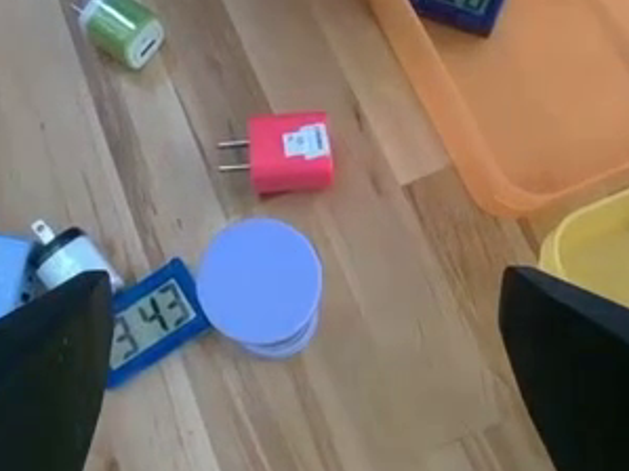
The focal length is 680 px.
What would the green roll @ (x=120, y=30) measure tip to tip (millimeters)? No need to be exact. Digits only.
45

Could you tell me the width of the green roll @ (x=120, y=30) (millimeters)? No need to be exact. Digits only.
31

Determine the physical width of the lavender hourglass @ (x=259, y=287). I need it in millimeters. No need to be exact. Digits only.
42

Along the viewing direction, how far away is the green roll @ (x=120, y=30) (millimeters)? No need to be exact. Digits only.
355

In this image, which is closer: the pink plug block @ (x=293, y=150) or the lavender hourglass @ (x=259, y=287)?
lavender hourglass

